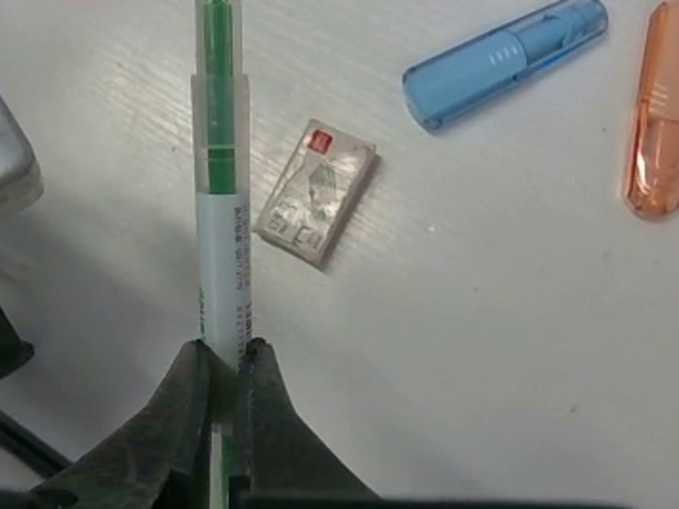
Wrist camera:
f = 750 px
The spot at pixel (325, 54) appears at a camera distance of 33 centimetres.
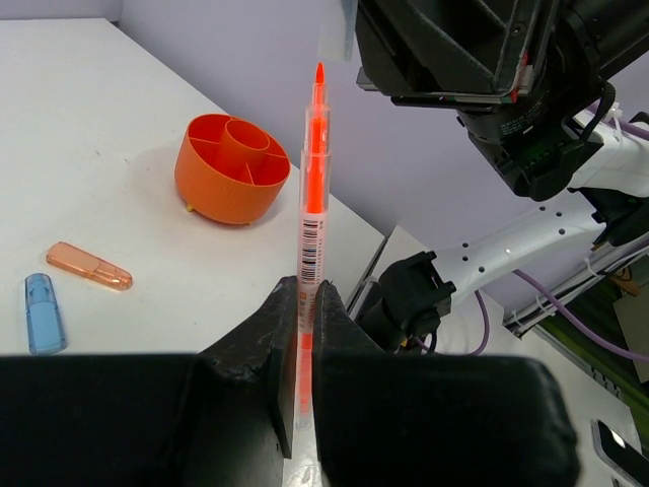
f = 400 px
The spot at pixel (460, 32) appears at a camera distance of 16 centimetres.
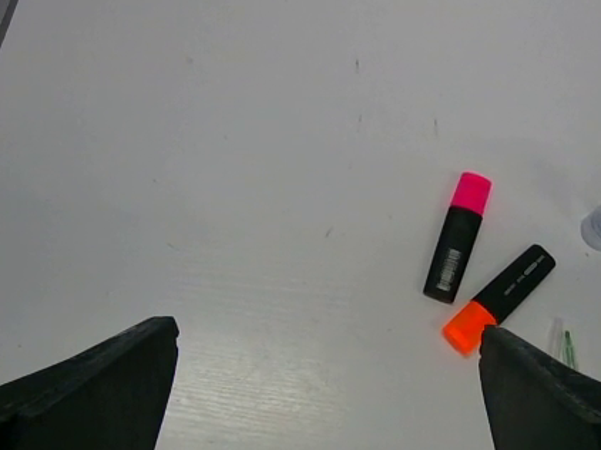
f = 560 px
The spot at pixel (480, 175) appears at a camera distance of 45 centimetres.
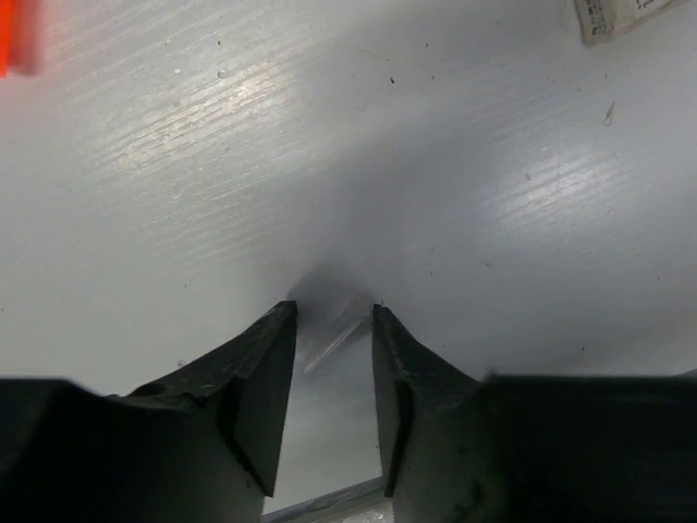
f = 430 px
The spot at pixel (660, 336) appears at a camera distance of 16 centimetres.
